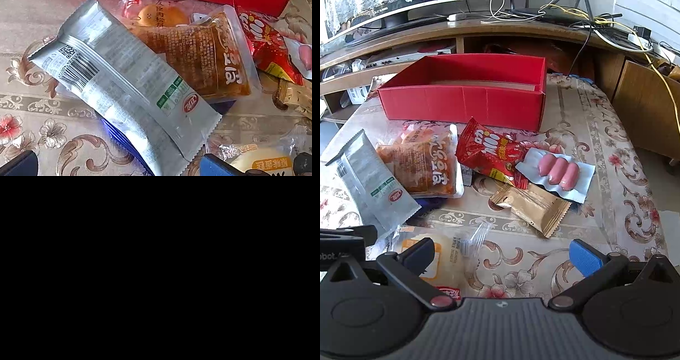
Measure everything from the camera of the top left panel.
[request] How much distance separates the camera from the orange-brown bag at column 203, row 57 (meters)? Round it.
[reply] It's 0.20 meters away.
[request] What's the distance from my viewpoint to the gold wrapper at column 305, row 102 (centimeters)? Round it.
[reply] About 21 centimeters from the camera.
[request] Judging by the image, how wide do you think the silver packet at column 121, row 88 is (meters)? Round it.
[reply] roughly 0.06 meters
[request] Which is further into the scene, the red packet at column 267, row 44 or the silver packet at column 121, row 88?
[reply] Probably the red packet.
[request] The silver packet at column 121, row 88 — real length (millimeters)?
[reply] My estimate is 137 millimeters.
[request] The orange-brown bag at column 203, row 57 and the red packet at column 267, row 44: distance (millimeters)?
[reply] The distance is about 77 millimeters.
